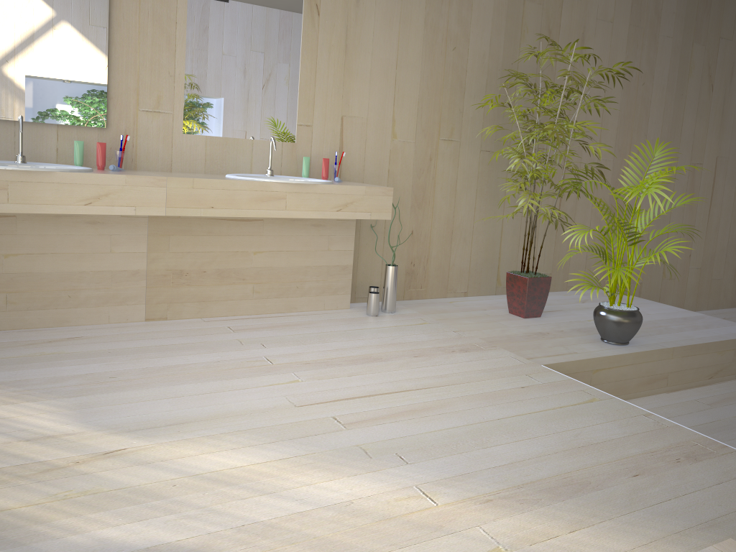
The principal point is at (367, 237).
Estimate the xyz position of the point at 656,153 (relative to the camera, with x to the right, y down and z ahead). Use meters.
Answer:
(1.61, -0.47, 3.54)

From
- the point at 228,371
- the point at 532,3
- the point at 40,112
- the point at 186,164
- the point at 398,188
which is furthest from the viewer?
the point at 532,3

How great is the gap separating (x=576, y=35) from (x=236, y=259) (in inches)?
119

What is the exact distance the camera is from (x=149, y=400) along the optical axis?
7.52 feet

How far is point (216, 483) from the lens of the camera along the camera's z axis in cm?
176

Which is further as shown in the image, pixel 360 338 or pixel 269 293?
pixel 269 293

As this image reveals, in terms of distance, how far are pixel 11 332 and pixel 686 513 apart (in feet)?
9.31

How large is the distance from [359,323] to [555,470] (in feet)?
5.67

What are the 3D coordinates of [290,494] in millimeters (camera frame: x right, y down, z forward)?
(-212, 698, 1732)

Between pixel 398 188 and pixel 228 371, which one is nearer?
pixel 228 371

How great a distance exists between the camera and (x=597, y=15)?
15.6 ft

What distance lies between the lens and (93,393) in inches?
91.4

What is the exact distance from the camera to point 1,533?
4.83 feet

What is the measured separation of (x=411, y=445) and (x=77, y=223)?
1989mm

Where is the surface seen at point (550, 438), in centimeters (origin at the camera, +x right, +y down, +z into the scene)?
(64, 70, 222)

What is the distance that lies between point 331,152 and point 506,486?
2.42 meters

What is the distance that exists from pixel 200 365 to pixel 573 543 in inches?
65.6

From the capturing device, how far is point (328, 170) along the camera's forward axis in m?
3.85

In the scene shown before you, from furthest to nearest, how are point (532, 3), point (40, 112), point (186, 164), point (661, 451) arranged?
point (532, 3) → point (186, 164) → point (40, 112) → point (661, 451)

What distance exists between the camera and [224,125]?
350 cm

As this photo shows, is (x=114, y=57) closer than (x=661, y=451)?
No

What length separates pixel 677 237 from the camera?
5.62m

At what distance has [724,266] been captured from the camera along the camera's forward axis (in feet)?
19.8
